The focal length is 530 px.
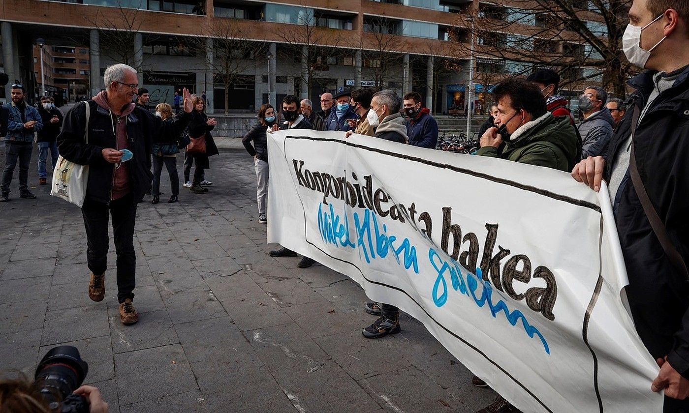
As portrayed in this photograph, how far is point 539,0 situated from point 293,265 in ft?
32.7

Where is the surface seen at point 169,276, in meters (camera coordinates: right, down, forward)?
(-1.84, 0.73, 5.58)

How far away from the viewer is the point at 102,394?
10.6ft

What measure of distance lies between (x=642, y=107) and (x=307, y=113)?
25.9 ft

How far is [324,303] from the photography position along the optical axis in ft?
15.9

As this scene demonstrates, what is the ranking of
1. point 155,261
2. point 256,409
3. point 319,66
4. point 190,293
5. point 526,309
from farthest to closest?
point 319,66
point 155,261
point 190,293
point 256,409
point 526,309

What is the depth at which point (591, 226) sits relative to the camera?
6.97 ft

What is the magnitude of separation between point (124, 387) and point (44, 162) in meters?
9.39

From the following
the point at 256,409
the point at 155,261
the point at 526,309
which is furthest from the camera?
the point at 155,261

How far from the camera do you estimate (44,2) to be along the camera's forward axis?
3853 cm

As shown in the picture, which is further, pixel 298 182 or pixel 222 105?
pixel 222 105

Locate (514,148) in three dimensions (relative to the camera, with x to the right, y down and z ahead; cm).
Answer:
(104, -35, 325)

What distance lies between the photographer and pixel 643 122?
1.88 meters

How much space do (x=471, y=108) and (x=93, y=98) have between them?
2506cm

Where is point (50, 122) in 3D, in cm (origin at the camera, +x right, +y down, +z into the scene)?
(-610, -174, 1105)

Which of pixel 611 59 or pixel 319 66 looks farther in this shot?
pixel 319 66

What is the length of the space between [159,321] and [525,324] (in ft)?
9.96

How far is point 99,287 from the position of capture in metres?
4.60

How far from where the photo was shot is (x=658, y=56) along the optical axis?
6.63 ft

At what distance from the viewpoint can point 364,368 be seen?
3604 millimetres

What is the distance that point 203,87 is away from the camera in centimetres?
4612

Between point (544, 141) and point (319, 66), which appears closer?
point (544, 141)

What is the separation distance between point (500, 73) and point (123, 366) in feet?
45.2
